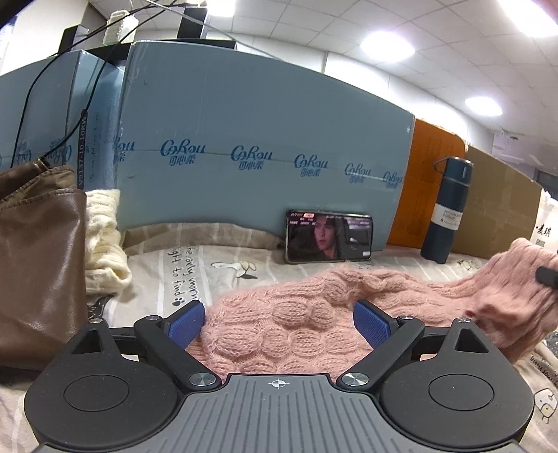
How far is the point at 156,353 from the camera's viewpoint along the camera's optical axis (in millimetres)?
70

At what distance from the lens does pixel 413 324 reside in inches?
3.47

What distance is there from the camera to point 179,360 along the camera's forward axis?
68 mm

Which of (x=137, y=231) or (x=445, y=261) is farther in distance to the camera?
(x=445, y=261)

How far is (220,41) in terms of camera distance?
27.8 centimetres

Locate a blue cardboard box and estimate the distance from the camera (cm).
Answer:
[262, 139], 31.3 cm

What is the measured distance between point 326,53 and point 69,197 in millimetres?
4393

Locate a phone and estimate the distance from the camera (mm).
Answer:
(330, 237), 388 mm

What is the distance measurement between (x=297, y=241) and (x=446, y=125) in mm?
5304

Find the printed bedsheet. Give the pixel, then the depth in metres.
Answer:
(167,272), 0.257 metres

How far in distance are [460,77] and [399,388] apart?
4.39 meters

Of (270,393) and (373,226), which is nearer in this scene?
(270,393)

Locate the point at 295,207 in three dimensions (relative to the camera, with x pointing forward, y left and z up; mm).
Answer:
(368, -21, 45)

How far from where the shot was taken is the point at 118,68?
290 millimetres

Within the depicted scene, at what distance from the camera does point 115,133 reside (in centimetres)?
24.0

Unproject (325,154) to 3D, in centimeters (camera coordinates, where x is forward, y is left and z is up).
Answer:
(35.6, -6.4, 12.2)

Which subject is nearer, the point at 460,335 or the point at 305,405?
the point at 305,405

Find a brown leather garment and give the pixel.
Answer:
[38, 272]

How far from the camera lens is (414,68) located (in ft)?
9.79

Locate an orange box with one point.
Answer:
(436, 185)

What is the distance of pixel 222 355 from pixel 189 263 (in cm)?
15.7

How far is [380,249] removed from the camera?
18.77 inches

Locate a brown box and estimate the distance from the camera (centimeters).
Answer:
(499, 209), 53.0 centimeters
